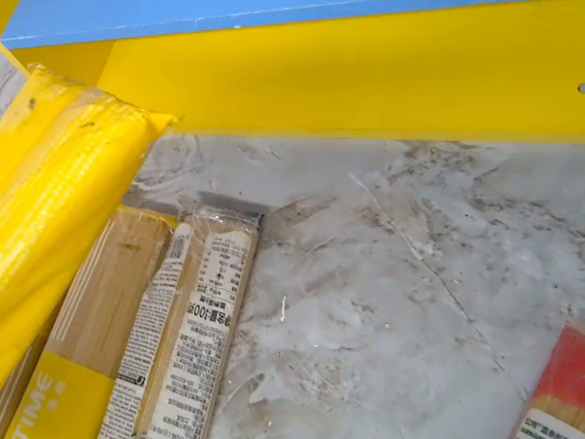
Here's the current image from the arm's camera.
Looking at this photo, what's the depth of pixel (122,243) (mm)? Leave out the unit. 442
Say the depth of pixel (22,323). Measure in mm. Leave out the unit. 205
What's the z-distance of pixel (95,281) from the camera (mm)? Leave out the unit. 432
Relative to the camera, is pixel (287,13) farther off than pixel (204,246)? No.
From where this photo was taken, how far away is pixel (448,204) (mm)? Leave out the unit. 413
In this picture, how far from the camera is pixel (103,244) (mm)? Leave out the unit. 447
